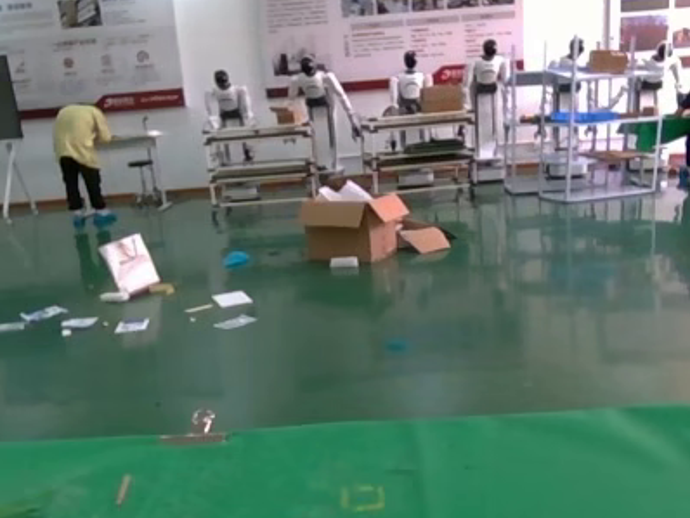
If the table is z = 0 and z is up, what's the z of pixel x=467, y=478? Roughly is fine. roughly 0 cm
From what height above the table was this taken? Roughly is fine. roughly 35 cm
